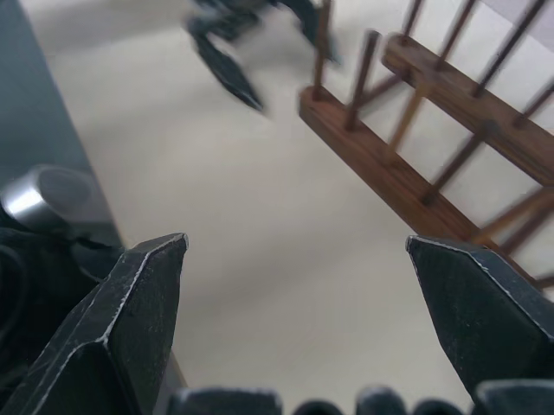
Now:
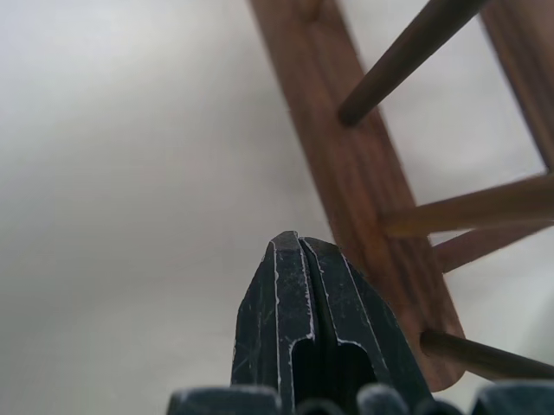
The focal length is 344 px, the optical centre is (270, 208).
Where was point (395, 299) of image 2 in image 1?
[488, 244]
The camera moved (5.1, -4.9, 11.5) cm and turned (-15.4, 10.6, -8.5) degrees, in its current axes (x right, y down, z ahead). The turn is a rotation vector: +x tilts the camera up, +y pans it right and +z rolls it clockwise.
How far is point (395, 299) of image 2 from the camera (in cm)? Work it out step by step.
In image 1: (488, 244)
Lens distortion: small
Without the rotation = (488, 244) rotated by (15.4, -10.6, 8.5) degrees = (407, 177)
Parallax in y = 177 − 299 = -122 px
Pixels from centre = 177 − 208 = -31 px
Depth = (focal length × move down − pixels from centre × move ahead) / parallax = (344 × (-4.9) − (-31) × 11.5) / (-122) = (-1685.6 − (-356.5)) / (-122) = -1329.1 / (-122) = 10.9 cm
